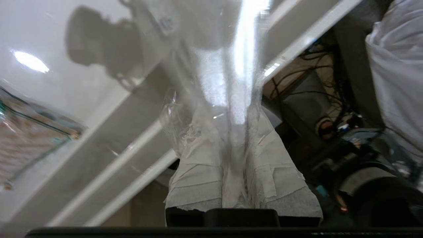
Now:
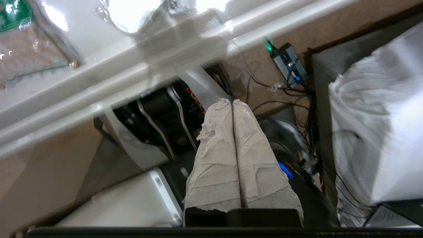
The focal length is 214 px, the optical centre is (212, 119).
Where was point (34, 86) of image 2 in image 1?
[42, 170]
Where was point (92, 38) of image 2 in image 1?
[83, 98]
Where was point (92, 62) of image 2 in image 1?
[94, 123]
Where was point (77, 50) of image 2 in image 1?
[71, 118]
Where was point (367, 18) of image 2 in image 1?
out of view
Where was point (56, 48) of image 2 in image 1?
[47, 127]
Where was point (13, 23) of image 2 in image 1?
out of view
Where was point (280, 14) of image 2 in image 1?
out of view
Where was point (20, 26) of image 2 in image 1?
out of view
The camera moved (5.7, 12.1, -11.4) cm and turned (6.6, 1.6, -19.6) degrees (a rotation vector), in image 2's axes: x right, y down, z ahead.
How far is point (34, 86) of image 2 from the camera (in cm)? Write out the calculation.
In image 1: (42, 170)
Lens distortion: small
Without the rotation = (42, 170) rotated by (-6.6, -1.6, 19.6) degrees = (17, 133)
Disparity in y = 133 - 86 = 47 px
Pixels from centre = 133 - 119 = 14 px
Depth = (focal length * move down - pixels from centre * move ahead) / disparity = (214 * 12.1 - 14 * (-11.4)) / 47 = (2589.4 - (-159.6)) / 47 = 2749 / 47 = 58.5 cm
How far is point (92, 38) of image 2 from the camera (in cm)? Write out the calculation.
In image 1: (83, 98)
Lens distortion: small
Without the rotation = (83, 98) rotated by (-6.6, -1.6, 19.6) degrees = (87, 79)
Disparity in y = 79 - 38 = 41 px
Pixels from centre = 79 - 119 = -40 px
Depth = (focal length * move down - pixels from centre * move ahead) / disparity = (214 * 12.1 - (-40) * (-11.4)) / 41 = (2589.4 - 456) / 41 = 2133.4 / 41 = 52.0 cm
